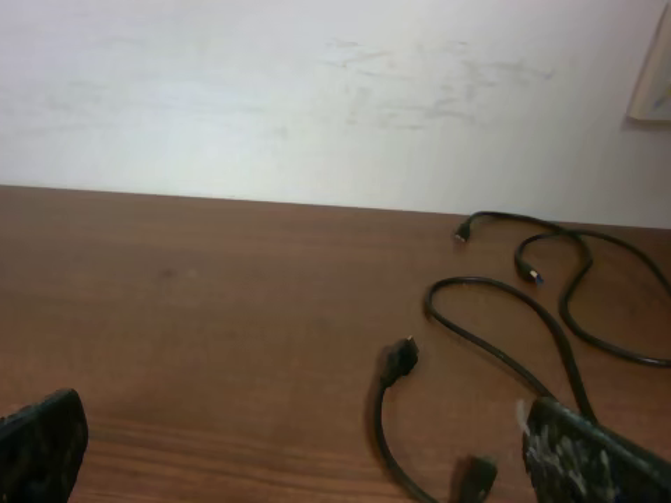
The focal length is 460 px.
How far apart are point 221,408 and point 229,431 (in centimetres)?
2.1

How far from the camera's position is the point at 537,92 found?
55.5 centimetres

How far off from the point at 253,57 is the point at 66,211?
313mm

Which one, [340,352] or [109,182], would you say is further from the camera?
[109,182]

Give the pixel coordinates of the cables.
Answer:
(551, 323)

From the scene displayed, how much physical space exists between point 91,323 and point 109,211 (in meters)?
0.245

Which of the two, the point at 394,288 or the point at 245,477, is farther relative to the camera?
the point at 394,288

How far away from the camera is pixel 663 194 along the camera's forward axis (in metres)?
0.609

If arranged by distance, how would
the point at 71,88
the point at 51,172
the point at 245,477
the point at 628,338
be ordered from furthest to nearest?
the point at 51,172
the point at 71,88
the point at 628,338
the point at 245,477

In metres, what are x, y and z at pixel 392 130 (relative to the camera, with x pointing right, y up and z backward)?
(0.071, 0.154, -0.583)

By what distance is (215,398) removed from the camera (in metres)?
0.319

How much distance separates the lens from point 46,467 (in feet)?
0.255

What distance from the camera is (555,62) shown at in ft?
1.762

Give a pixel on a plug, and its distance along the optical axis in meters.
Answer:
(399, 359), 0.363 meters

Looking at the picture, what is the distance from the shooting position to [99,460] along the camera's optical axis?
269 mm

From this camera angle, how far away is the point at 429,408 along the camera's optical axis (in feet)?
1.070

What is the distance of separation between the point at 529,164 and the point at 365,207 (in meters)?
0.217

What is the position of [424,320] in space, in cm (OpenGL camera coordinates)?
(8.0, -6.3, -41.6)

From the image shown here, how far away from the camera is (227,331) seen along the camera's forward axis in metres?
0.385
